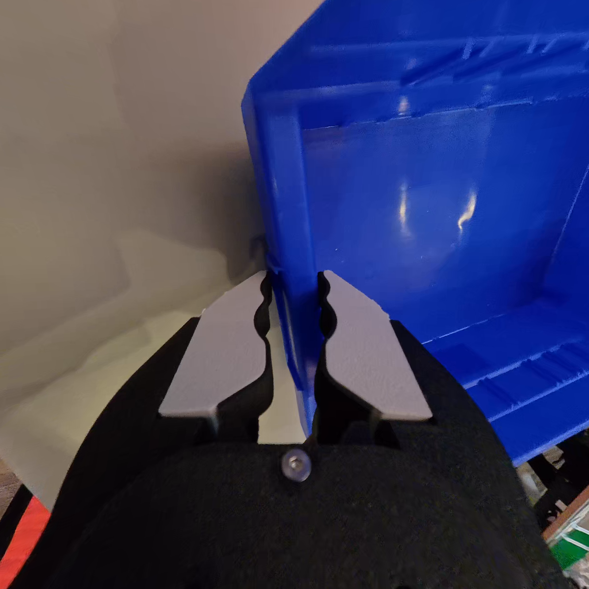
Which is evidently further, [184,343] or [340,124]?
[340,124]

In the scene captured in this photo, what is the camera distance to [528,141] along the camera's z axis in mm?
173

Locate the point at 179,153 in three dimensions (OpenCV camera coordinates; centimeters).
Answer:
(-5.5, -6.8, 11.9)

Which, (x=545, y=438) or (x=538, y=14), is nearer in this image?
(x=538, y=14)

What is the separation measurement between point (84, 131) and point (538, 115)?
266 mm

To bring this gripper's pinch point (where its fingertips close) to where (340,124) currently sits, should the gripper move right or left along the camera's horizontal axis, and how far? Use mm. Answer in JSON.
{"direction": "right", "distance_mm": 23}

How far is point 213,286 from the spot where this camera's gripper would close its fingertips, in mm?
52

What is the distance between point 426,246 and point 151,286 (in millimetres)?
189

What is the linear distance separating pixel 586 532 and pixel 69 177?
284.5cm

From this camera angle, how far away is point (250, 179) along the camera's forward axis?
0.134 metres

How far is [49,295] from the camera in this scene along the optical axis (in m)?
0.127

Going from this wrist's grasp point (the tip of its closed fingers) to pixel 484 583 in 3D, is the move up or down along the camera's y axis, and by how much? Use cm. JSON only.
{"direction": "down", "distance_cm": 5.3}

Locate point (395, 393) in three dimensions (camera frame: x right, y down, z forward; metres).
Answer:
(0.027, 0.027, 0.067)

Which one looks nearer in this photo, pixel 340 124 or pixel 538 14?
pixel 538 14

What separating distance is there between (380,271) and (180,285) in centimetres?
13.6

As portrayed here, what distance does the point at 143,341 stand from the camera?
0.504 ft

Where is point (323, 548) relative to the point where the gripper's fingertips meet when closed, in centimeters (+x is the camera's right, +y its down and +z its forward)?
(0.4, 5.1, -10.4)

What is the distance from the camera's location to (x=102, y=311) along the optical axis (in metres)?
0.138

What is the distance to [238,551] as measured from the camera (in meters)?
0.039

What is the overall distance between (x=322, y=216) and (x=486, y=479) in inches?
5.25

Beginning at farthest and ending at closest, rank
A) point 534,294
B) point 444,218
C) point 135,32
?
point 534,294 → point 444,218 → point 135,32

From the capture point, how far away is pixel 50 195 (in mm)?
111

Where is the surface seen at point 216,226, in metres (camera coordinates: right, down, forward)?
(-0.044, -0.038, 0.139)

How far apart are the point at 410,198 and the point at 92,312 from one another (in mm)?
205

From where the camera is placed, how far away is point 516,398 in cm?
19.0

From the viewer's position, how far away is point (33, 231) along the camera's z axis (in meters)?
0.114

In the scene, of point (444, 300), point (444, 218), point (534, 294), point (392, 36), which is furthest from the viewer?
point (534, 294)
